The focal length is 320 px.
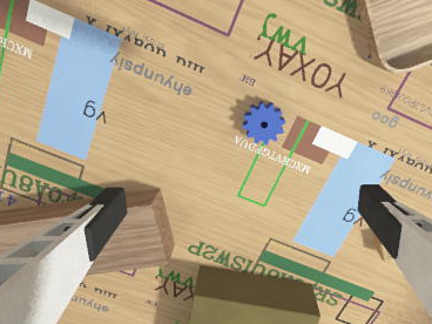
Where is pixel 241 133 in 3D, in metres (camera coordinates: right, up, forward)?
(0.023, 0.027, 0.285)

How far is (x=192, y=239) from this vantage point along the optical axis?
0.328 metres

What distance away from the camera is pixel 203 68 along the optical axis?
0.878 feet

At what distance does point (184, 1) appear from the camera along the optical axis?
0.822 ft

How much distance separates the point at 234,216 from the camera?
31.5 cm

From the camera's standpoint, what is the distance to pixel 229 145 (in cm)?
28.9

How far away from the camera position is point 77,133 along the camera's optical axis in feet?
0.978

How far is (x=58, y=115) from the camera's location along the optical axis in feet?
0.964

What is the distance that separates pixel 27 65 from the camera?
280 millimetres

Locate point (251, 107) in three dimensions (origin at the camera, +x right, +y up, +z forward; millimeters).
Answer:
(30, 46, 262)

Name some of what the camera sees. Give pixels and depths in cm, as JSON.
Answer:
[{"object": "block", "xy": [122, 251], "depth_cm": 30.0}, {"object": "gear", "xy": [266, 128], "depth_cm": 26.5}]
